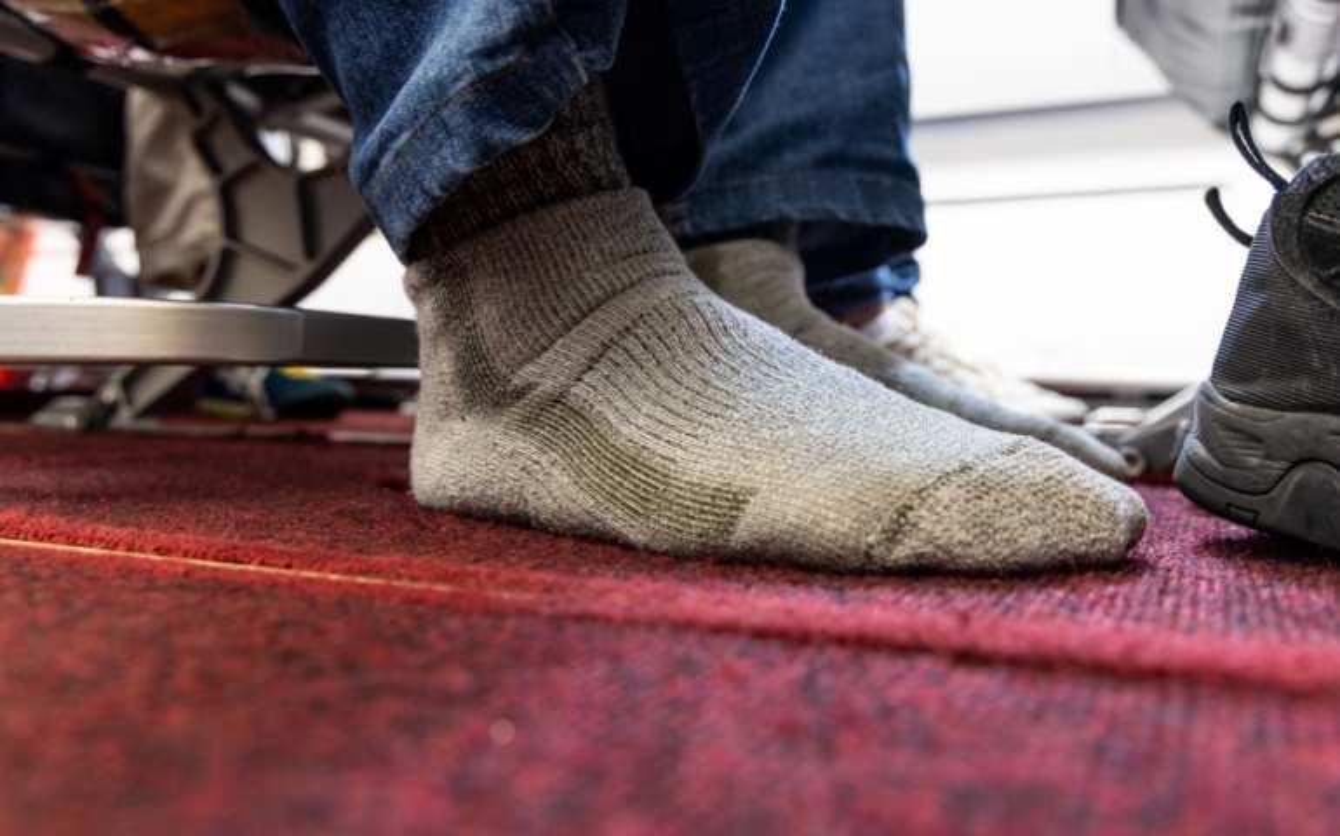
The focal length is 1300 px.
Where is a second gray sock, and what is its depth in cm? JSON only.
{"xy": [841, 343], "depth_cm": 61.3}
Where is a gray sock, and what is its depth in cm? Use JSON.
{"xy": [698, 411], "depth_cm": 44.6}
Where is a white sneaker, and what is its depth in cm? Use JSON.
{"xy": [964, 368], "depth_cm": 74.0}
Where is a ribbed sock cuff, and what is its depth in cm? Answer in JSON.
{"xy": [533, 175], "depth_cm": 46.9}
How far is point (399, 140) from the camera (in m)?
0.429
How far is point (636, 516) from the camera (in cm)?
43.4
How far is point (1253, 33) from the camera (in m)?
0.757
